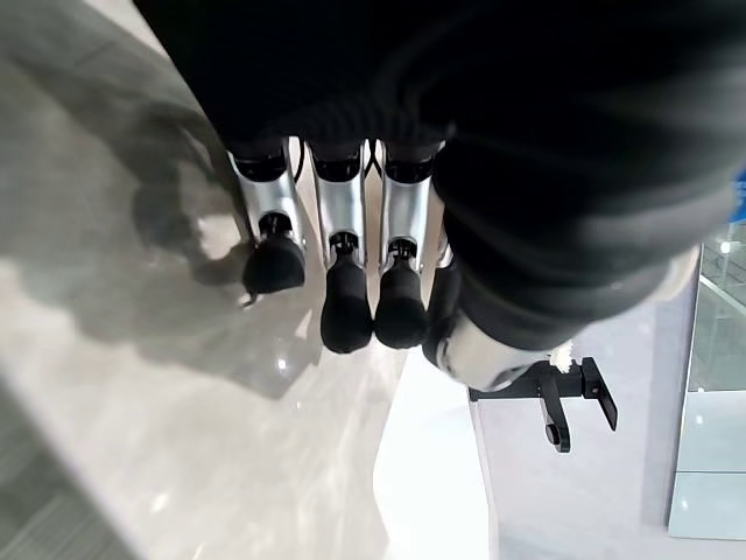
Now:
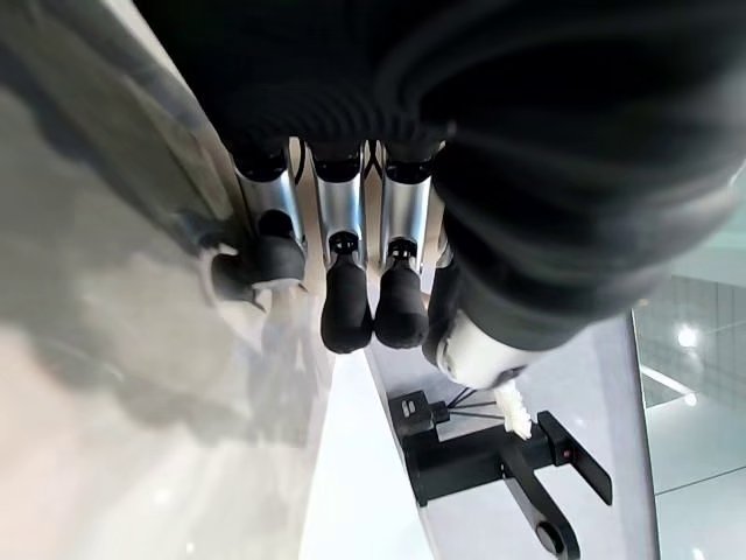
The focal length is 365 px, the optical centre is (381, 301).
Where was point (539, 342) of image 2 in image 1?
on the gripper
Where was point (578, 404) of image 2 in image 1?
[626, 358]
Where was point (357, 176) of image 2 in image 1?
on the gripper
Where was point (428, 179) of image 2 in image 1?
on the gripper
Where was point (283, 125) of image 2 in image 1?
on the gripper
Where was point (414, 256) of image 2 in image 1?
on the gripper
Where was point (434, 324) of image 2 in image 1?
on the gripper
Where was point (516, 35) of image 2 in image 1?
on the gripper
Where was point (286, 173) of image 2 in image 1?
on the gripper
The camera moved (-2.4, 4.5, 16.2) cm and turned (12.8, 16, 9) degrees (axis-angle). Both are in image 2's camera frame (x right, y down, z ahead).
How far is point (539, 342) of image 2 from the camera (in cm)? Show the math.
Same point in image 1: it moves with the camera, so can't triangulate
Depth by eye ≈ 8.0 cm
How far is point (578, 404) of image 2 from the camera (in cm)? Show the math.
Same point in image 1: (626, 358)
Lens distortion: small
With the camera's turn undone = (626, 358) rotated by (-12.8, -16, -9) degrees = (517, 403)
Parallax in x = 517 - 578 = -61 px
Pixels from centre = 517 - 381 = 136 px
Depth = (focal length × move right - pixels from centre × move ahead) / parallax = (365 × (-2.4) - 136 × 16.2) / (-61) = (-876 - 2203.2) / (-61) = -3079.2 / (-61) = 50.5 cm
